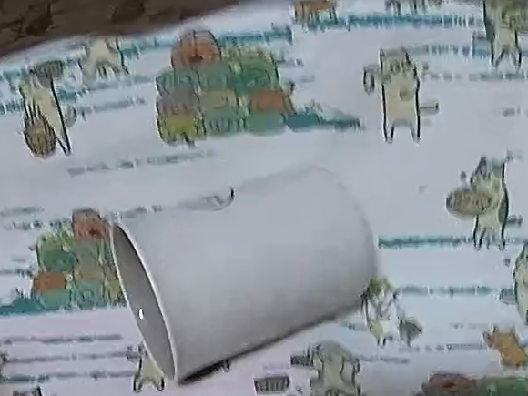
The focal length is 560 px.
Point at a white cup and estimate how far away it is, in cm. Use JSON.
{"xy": [228, 271], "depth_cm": 23.6}
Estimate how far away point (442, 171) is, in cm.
28.9
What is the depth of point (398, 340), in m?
0.286
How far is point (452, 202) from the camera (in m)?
0.293
